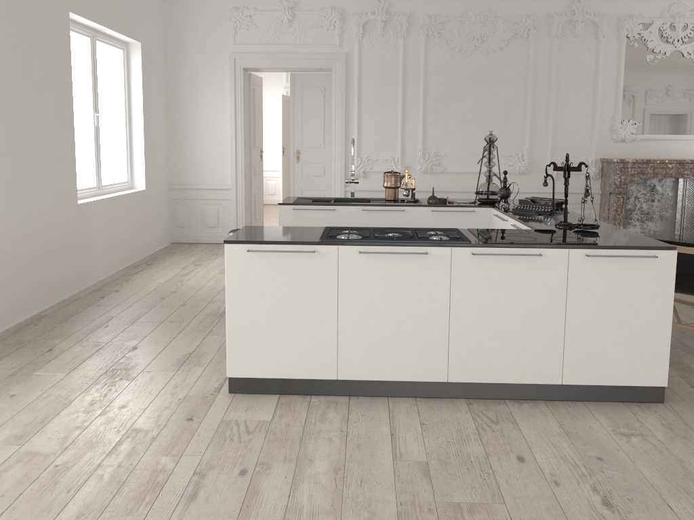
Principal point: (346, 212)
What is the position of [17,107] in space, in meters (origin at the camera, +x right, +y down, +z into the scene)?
(-2.58, -0.82, 4.68)

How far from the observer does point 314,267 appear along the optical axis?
10.8ft

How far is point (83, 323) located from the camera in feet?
15.3

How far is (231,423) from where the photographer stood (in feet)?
10.0

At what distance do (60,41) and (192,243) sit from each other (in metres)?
3.64

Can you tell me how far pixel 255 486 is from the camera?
250 centimetres

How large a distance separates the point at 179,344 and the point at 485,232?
88.9 inches

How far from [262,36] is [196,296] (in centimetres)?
401

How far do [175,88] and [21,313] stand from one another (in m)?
4.20

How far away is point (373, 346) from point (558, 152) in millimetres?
5668

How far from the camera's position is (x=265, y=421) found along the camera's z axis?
3.08 m

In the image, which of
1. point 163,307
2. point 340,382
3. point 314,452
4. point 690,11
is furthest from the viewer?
point 690,11

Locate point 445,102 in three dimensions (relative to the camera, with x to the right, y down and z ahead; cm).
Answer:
(132, -147, 805)

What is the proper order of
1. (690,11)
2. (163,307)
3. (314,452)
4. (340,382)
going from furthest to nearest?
(690,11), (163,307), (340,382), (314,452)

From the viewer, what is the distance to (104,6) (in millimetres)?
6192

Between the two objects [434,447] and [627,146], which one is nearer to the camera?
[434,447]

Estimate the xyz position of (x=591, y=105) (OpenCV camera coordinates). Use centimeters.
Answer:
(326, -142, 799)

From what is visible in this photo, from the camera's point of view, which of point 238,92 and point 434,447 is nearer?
point 434,447

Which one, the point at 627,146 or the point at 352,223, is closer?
the point at 352,223

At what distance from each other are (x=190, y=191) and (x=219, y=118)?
1.09 m

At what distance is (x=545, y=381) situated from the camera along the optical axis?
333 centimetres

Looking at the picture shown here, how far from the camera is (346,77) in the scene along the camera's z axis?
26.4 feet

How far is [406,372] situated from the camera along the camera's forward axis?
132 inches
